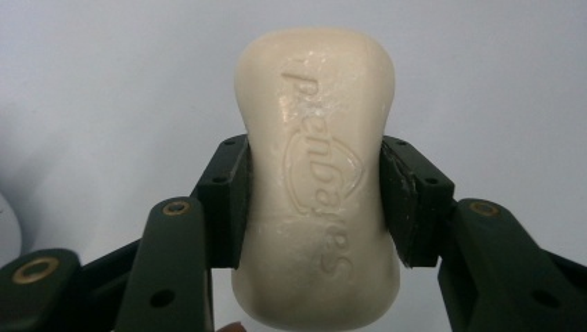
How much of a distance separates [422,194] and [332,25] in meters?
0.156

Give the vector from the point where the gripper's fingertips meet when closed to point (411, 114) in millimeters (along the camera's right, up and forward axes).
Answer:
(67, 27, 75)

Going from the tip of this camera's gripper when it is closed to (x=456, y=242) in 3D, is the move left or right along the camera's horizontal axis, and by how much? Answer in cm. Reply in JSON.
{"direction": "right", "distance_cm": 3.3}

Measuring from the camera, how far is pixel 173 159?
18.6cm

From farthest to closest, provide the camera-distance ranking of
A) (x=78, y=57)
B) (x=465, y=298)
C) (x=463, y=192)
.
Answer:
1. (x=78, y=57)
2. (x=463, y=192)
3. (x=465, y=298)

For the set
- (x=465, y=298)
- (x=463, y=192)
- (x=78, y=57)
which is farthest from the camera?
(x=78, y=57)

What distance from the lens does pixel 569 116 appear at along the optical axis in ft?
0.586

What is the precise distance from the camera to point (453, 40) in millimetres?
188

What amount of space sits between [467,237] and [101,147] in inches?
8.04

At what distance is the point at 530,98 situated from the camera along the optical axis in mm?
181

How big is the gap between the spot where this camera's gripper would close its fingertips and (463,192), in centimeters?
11.7

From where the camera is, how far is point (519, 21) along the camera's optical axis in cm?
18.8

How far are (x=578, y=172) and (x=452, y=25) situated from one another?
0.115 meters

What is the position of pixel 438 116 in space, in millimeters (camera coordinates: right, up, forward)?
(88, 30, 182)

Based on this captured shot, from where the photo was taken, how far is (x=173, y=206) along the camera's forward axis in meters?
0.073

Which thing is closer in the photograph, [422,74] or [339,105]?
[339,105]

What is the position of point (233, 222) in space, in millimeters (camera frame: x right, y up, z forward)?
(-15, -14, 75)

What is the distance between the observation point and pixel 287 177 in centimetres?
7.7

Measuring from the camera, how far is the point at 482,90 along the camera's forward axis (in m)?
0.183

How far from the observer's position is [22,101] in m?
0.196

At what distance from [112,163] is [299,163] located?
0.160 metres

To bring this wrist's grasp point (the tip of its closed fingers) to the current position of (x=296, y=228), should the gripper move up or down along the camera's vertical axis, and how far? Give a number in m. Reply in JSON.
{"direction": "down", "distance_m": 0.021}

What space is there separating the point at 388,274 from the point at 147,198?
0.503 ft

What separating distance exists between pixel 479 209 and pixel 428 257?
0.057 feet

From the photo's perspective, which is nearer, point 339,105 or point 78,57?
point 339,105

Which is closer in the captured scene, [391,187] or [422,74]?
[391,187]

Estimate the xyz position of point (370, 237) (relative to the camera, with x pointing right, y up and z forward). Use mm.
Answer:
(20, -19, 80)
